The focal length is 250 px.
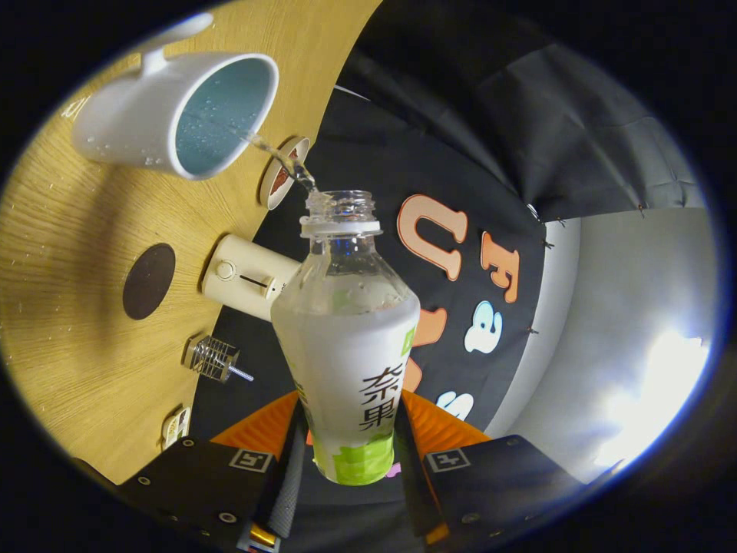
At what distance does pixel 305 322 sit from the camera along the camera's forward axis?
0.08 metres

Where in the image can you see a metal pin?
(240, 373)

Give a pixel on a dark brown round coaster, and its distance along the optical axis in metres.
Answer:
[148, 281], 0.191 metres

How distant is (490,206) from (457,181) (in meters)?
0.22

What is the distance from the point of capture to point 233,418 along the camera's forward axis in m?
0.54

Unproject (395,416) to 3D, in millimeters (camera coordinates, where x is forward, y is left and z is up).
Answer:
(110, -15, -82)

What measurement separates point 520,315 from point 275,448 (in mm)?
1323

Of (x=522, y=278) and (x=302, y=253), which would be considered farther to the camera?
(x=522, y=278)

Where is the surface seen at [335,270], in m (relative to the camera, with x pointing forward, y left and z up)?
(0.090, 0.012, 0.002)

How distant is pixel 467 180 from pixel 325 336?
1.14m

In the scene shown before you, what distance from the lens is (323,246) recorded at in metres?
0.09

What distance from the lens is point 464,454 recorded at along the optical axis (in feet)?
0.20

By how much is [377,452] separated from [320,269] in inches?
4.73

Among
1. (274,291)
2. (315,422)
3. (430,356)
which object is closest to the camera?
(315,422)

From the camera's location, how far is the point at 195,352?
348mm

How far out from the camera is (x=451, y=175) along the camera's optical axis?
3.105 feet

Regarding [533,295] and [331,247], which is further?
[533,295]

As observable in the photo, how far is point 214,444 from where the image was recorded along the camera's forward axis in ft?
0.19

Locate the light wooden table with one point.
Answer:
(77, 253)

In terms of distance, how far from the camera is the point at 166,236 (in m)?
0.21
